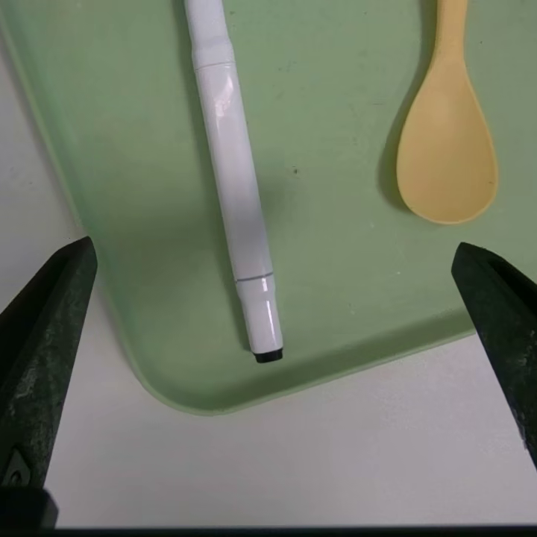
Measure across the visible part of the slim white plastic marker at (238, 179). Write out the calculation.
True size ~ 1.5 cm
Opposite edges: (216, 183), (255, 176)
Size in the image = sqrt((255 - 216)**2 + (183 - 176)**2) = 40 px
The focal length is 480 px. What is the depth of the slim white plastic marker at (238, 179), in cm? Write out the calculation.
Distance from the camera = focal length * true size / size in the image = 480 * 1.5 / 40 = 18.0 cm
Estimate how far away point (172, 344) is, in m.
0.205
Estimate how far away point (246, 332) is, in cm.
20.6
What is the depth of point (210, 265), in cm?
20.0
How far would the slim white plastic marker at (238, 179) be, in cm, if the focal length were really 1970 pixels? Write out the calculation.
Distance from the camera = focal length * true size / size in the image = 1970 * 1.5 / 40 = 73.9 cm
